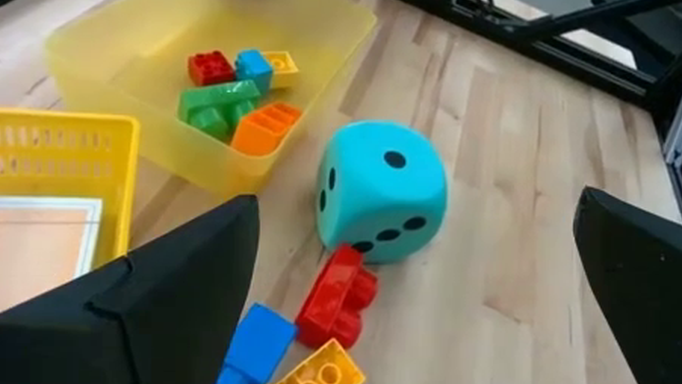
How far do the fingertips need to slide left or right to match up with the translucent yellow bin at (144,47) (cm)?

left: 22.9 cm

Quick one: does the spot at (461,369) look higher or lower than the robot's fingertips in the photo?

lower

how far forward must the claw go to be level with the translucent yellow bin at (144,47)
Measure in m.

approx. 0.364 m

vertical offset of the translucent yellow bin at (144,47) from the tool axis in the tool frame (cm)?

down: 3.2 cm

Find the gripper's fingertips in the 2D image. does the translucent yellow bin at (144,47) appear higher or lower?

higher

